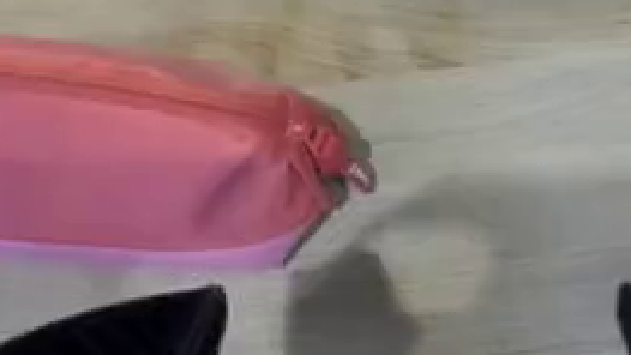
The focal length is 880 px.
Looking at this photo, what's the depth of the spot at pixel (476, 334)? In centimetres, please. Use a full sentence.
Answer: From the viewpoint of this photo, the spot at pixel (476, 334) is 38.2 centimeters away.
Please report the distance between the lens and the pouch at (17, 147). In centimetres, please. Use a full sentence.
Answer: In camera coordinates, the pouch at (17, 147) has a depth of 33.6 centimeters.
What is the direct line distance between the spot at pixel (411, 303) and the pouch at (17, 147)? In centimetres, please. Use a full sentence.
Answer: The direct distance between the spot at pixel (411, 303) and the pouch at (17, 147) works out to 17.3 centimeters.
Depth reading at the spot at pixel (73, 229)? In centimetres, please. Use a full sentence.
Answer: Looking through the camera, the spot at pixel (73, 229) is about 35.7 centimeters away.
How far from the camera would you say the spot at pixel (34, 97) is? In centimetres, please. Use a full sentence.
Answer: The z-distance from the camera to the spot at pixel (34, 97) is 32.9 centimeters.
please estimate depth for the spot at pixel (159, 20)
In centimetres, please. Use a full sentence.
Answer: The distance between the lens and the spot at pixel (159, 20) is 41.6 centimeters.
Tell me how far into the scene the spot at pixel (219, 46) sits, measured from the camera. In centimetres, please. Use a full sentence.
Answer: The camera is separated from the spot at pixel (219, 46) by 41.1 centimeters.
